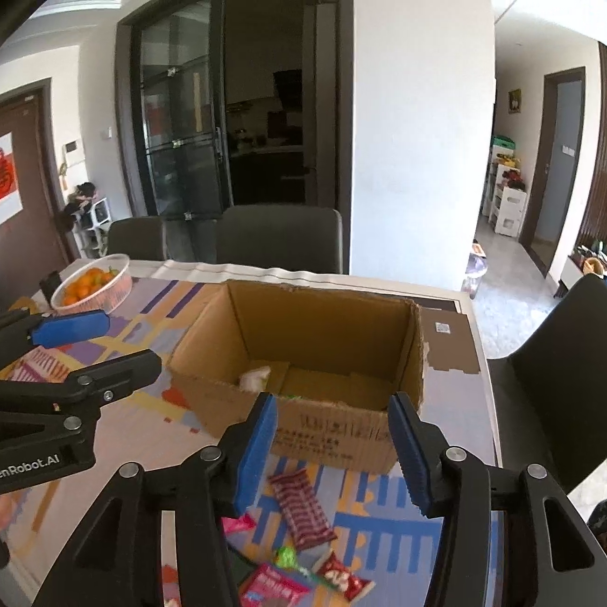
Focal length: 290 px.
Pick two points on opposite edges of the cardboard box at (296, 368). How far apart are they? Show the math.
Actual size ≈ 19.5 cm
Opposite edges: (282, 455), (310, 288)
Size in pixels = √((310 − 282)² + (455 − 288)²) = 169 px
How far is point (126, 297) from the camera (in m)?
0.60
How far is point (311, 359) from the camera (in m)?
0.40
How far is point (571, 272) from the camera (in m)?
1.61
